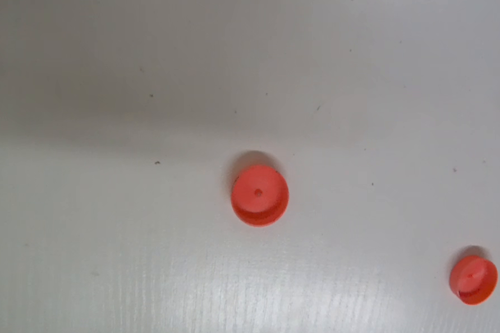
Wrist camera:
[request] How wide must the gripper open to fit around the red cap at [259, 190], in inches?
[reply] 1 in
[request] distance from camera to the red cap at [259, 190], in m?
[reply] 0.17 m
